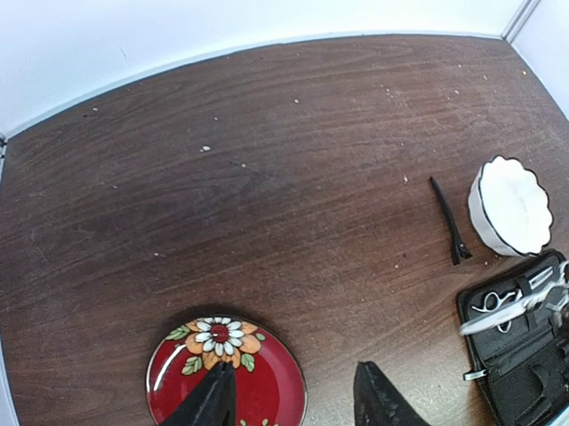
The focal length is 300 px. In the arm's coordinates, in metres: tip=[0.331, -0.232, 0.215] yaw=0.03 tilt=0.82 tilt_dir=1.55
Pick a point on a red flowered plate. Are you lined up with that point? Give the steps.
Red flowered plate: at (271, 388)
Going straight down, the gripper lands at: (284, 351)
Offset right in the image ≈ -0.011 m
Offset up in the image ≈ -0.039 m
Image right, in the arm's axes = (cos(yaw), sin(yaw)) = (cos(0.03), sin(0.03)) = (1.000, 0.030)
Image up, in the arm's axes = (-sin(yaw), cos(yaw)) = (-0.030, 1.000)
Move = offset right × image right + offset up × image up = -0.011 × (1.000, 0.030) + (-0.039) × (-0.030, 1.000) = (-0.010, -0.039) m
Target = tip + move = (0.331, -0.232) + (-0.010, -0.039) = (0.321, -0.271) m
Length of the move = √((-0.010)² + (-0.039)²) = 0.040 m
Lined up (within 0.02 m)? 0.040 ≥ 0.02, so no
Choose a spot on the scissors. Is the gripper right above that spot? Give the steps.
Scissors: at (502, 314)
Going straight down, the gripper lands at: (284, 351)
Offset right in the image ≈ 0.261 m
Offset up in the image ≈ 0.020 m
Image right, in the arm's axes = (cos(yaw), sin(yaw)) = (cos(0.03), sin(0.03)) = (1.000, 0.030)
Image up, in the arm's axes = (-sin(yaw), cos(yaw)) = (-0.030, 1.000)
Move = offset right × image right + offset up × image up = 0.261 × (1.000, 0.030) + 0.020 × (-0.030, 1.000) = (0.260, 0.028) m
Target = tip + move = (0.331, -0.232) + (0.260, 0.028) = (0.591, -0.204) m
Length of the move = √(0.260² + 0.028²) = 0.262 m
Lined up (within 0.02 m)? 0.262 ≥ 0.02, so no
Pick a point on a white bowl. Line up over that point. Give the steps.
White bowl: at (510, 215)
Going straight down, the gripper lands at: (284, 351)
Offset right in the image ≈ 0.310 m
Offset up in the image ≈ 0.153 m
Image right, in the arm's axes = (cos(yaw), sin(yaw)) = (cos(0.03), sin(0.03)) = (1.000, 0.030)
Image up, in the arm's axes = (-sin(yaw), cos(yaw)) = (-0.030, 1.000)
Move = offset right × image right + offset up × image up = 0.310 × (1.000, 0.030) + 0.153 × (-0.030, 1.000) = (0.305, 0.162) m
Target = tip + move = (0.331, -0.232) + (0.305, 0.162) = (0.636, -0.070) m
Length of the move = √(0.305² + 0.162²) = 0.345 m
Lined up before the move (within 0.02 m)? 0.345 ≥ 0.02, so no
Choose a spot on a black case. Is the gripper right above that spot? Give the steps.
Black case: at (520, 364)
Going straight down, the gripper lands at: (284, 351)
Offset right in the image ≈ 0.292 m
Offset up in the image ≈ -0.047 m
Image right, in the arm's axes = (cos(yaw), sin(yaw)) = (cos(0.03), sin(0.03)) = (1.000, 0.030)
Image up, in the arm's axes = (-sin(yaw), cos(yaw)) = (-0.030, 1.000)
Move = offset right × image right + offset up × image up = 0.292 × (1.000, 0.030) + (-0.047) × (-0.030, 1.000) = (0.293, -0.038) m
Target = tip + move = (0.331, -0.232) + (0.293, -0.038) = (0.624, -0.270) m
Length of the move = √(0.293² + (-0.038)²) = 0.295 m
Lined up (within 0.02 m)? 0.295 ≥ 0.02, so no
